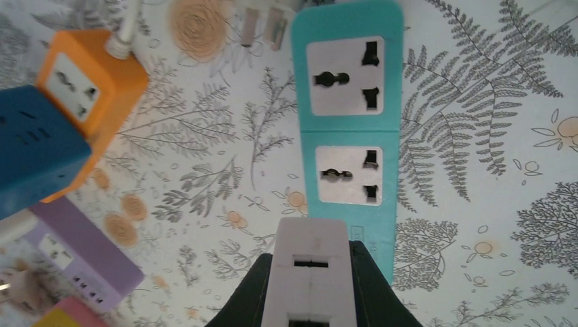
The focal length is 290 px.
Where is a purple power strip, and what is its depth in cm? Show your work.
Pixel: (95, 266)
Endpoints: (61, 269), (99, 230)
Size in the image = √((99 - 61)² + (269 - 230)²) = 54 px
Actual size ≈ 5.2 cm
Depth = focal length · actual size / size in the image = 290 · 5.2 / 54 = 27.9 cm
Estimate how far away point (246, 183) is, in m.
0.216
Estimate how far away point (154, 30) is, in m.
0.190
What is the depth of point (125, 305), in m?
0.343
